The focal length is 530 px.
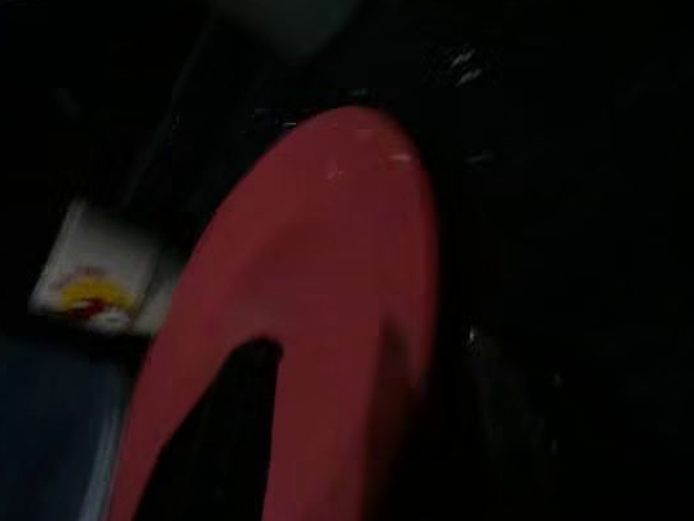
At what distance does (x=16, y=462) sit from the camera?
291 millimetres

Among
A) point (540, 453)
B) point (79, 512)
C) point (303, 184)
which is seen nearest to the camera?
point (540, 453)

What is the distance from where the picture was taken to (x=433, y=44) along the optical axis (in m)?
0.207

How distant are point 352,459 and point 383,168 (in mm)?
93

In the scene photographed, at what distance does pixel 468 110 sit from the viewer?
169 millimetres

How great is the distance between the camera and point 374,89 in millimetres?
233

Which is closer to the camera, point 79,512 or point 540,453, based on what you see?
point 540,453

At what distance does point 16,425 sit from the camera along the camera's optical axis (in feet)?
0.968

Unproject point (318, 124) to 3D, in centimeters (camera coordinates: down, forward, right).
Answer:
(-5.7, 22.3, -1.2)

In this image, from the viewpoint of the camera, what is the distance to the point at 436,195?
0.157m

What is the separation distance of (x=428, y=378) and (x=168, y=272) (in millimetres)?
285

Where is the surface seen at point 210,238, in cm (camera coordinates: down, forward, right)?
(-1.2, 28.9, -7.6)

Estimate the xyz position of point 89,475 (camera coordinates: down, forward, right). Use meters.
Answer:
(0.126, 0.301, -0.151)

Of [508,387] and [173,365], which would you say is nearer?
[508,387]

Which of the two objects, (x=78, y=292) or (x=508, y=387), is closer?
(x=508, y=387)

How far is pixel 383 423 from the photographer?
0.120 m

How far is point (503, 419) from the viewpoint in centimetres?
7.9

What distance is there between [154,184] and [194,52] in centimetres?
10.4

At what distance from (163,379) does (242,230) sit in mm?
89

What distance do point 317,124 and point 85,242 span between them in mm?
192

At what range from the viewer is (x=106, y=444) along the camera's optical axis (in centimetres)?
30.4

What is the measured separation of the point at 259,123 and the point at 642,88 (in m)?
0.267

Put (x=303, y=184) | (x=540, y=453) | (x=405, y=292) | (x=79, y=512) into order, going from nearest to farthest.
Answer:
(x=540, y=453) → (x=405, y=292) → (x=303, y=184) → (x=79, y=512)
